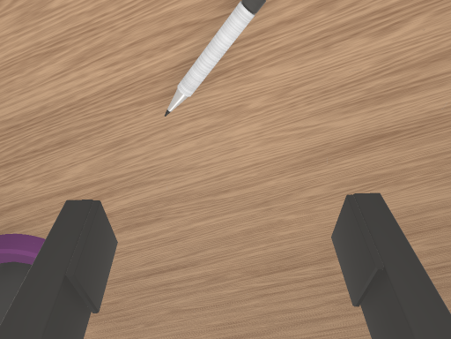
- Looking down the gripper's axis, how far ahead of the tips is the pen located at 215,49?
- About 11.2 cm
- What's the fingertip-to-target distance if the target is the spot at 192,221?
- About 20.4 cm
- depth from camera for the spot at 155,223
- About 30.3 cm
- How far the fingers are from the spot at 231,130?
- About 13.4 cm
